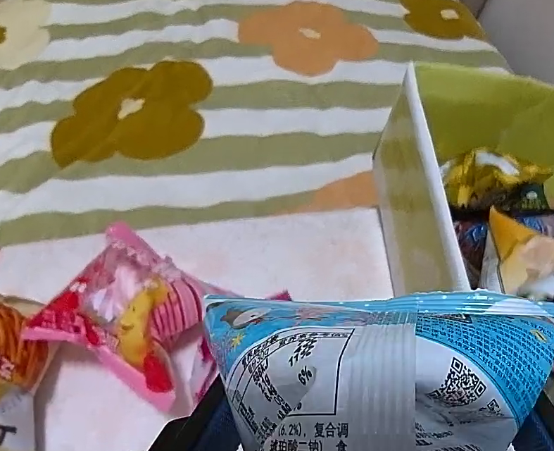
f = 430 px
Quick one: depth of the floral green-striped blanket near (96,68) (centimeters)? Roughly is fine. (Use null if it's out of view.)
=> 74 centimetres.
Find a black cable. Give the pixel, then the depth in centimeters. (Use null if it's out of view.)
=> null
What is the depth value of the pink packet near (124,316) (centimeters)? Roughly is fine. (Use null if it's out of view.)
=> 23 centimetres.
